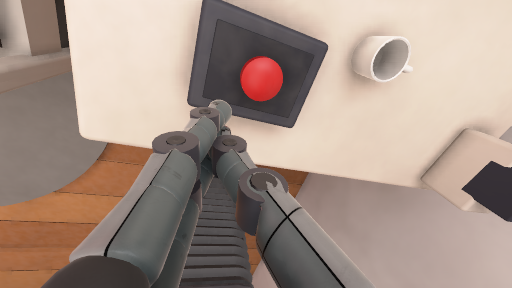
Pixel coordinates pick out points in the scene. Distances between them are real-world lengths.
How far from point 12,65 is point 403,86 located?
3.325 ft

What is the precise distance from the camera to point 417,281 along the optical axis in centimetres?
75.3

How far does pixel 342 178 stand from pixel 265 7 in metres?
1.130

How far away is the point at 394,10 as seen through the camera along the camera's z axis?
1.067ft

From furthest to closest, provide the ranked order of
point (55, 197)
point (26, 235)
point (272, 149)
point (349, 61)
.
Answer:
point (26, 235) > point (55, 197) > point (272, 149) > point (349, 61)

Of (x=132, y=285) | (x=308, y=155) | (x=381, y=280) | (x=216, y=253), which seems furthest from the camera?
(x=381, y=280)

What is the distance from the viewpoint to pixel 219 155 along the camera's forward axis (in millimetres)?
96

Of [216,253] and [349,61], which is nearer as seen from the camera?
[349,61]

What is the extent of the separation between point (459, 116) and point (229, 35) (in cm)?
59.3

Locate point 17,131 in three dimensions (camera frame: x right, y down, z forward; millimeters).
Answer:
(-1193, -63, 970)

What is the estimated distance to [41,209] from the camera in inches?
49.25

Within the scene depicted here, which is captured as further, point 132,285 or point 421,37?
point 421,37

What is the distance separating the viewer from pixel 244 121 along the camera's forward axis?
1.240ft

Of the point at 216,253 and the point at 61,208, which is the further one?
the point at 61,208

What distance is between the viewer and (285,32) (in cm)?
25.6

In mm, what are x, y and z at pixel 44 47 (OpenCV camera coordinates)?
(-741, -338, 679)

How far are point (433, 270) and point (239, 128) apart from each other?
908 millimetres

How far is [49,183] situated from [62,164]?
0.174m

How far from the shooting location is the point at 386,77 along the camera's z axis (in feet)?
1.085

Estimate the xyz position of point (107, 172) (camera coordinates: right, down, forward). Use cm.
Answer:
(-92.3, 17.7, 120.4)

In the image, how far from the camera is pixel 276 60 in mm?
269

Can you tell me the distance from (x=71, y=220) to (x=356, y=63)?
1.886 m

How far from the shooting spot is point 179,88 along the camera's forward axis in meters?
0.324
